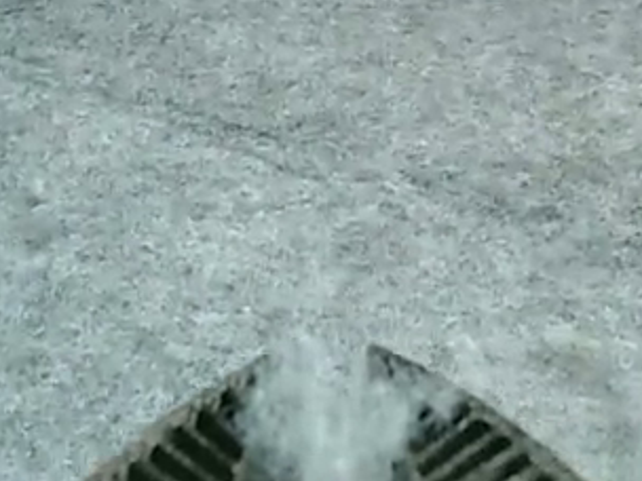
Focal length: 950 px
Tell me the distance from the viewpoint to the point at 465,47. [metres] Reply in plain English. The point at 465,47 has a depth from the camera of 0.256 metres.
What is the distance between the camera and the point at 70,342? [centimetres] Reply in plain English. The z-distance from the camera to the point at 70,342 is 21.9 centimetres.
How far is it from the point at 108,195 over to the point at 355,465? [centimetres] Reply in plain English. The Euclidean distance from the point at 108,195 to the point at 355,465 measures 14.2 centimetres.
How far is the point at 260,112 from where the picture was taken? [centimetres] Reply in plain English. Along the camera's viewing axis, the point at 260,112 is 25.1 centimetres out.
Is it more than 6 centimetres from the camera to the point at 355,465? yes
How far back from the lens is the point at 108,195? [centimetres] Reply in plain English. The estimated depth of the point at 108,195 from the camera is 24.1 centimetres.
